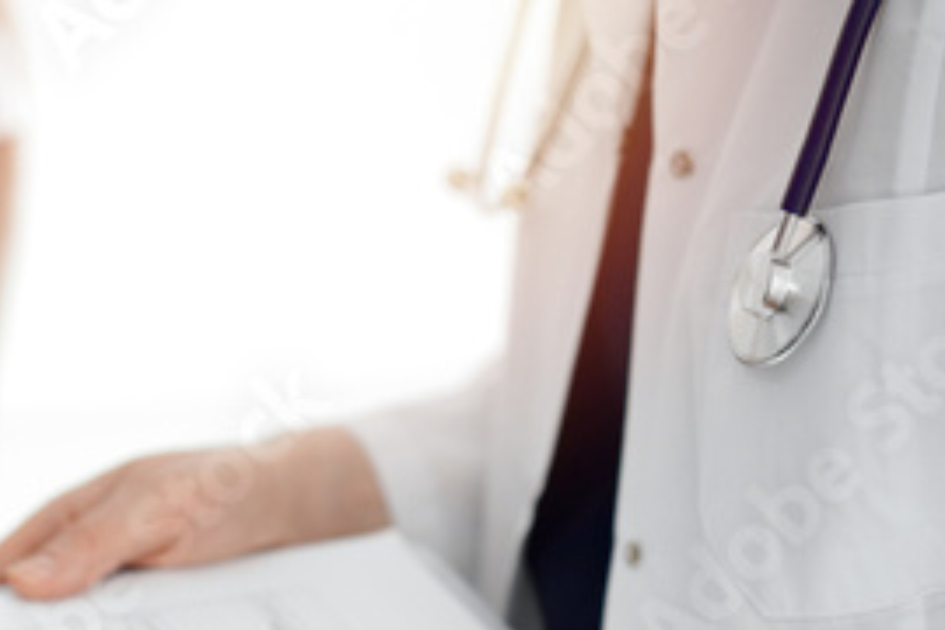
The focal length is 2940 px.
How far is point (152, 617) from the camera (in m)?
0.95
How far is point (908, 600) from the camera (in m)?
0.86
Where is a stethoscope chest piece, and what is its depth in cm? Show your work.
Position in the image: (782, 292)
Opposite edges: (750, 362), (810, 218)
Apparent span = √((810 − 750)² + (362 − 218)²) = 156 px
Real span ≈ 4.6 cm
Distance = focal length × real span / apparent span = 2940 × 4.6 / 156 = 86.7 cm
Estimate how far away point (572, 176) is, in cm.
100.5
